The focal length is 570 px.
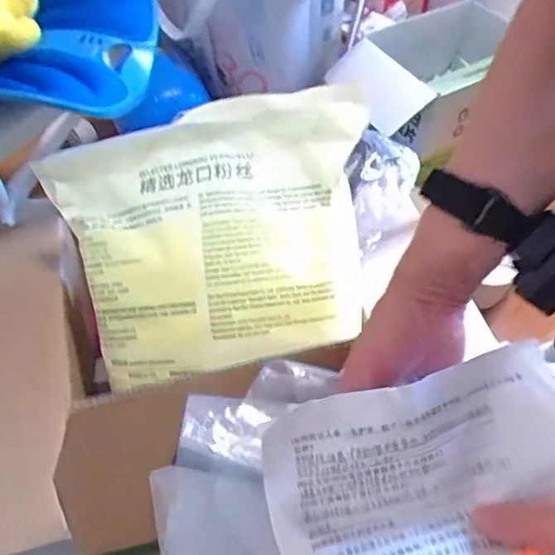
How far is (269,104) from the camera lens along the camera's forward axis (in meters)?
0.51

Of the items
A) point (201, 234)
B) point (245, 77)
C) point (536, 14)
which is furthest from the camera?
point (245, 77)

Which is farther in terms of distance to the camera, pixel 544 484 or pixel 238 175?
pixel 238 175

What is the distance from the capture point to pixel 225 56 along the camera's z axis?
43.22 inches

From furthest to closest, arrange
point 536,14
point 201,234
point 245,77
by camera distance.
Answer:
point 245,77 → point 201,234 → point 536,14

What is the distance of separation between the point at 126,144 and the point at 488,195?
1.094 feet

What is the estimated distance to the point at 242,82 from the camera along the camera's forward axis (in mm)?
1146

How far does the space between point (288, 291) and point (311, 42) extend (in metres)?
0.76

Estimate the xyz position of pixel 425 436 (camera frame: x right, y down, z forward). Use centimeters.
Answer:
(8.5, 9.2, 33.2)

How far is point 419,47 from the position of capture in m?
1.15

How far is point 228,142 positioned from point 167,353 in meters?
0.20

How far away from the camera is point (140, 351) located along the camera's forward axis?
51.9cm

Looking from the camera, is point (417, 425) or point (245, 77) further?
point (245, 77)

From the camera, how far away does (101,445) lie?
0.38 metres

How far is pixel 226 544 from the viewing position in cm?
33.1

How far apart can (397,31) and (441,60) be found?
0.13m

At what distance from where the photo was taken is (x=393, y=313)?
37.2cm

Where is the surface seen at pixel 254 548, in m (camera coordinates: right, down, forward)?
(-0.013, 0.158, 0.335)

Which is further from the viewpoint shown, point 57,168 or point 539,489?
point 57,168

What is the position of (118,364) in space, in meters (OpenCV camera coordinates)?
(-0.147, 0.081, 0.533)

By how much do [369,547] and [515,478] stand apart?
0.311ft

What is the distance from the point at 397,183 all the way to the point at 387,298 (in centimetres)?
29.2

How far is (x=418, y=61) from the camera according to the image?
1168 millimetres
